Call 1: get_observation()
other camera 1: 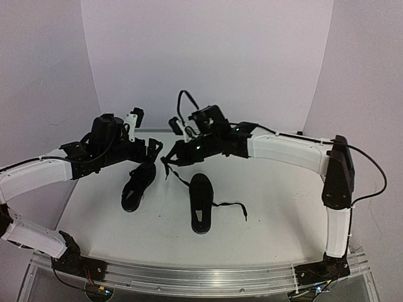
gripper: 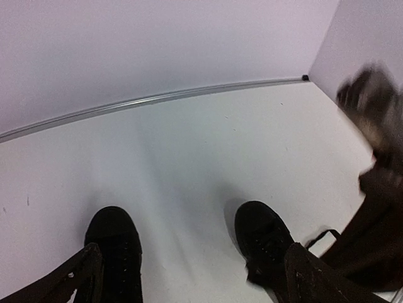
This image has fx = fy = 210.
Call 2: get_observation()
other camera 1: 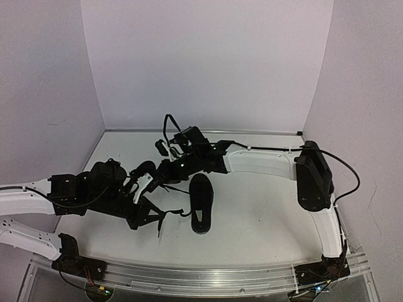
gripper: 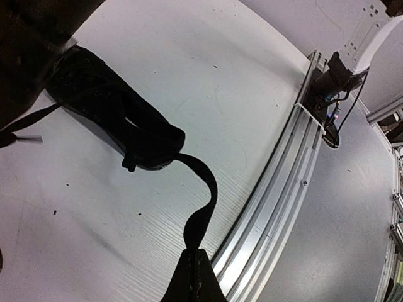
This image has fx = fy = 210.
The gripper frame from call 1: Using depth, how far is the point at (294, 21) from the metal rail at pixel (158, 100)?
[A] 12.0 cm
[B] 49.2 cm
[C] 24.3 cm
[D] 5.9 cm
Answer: B
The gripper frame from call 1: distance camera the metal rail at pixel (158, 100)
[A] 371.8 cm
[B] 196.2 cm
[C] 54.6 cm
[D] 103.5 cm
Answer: C
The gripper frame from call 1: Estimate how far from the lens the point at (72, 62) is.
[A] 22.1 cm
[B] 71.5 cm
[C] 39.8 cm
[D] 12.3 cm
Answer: C
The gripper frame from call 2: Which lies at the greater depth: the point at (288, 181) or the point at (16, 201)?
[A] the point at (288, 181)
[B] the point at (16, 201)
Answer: A
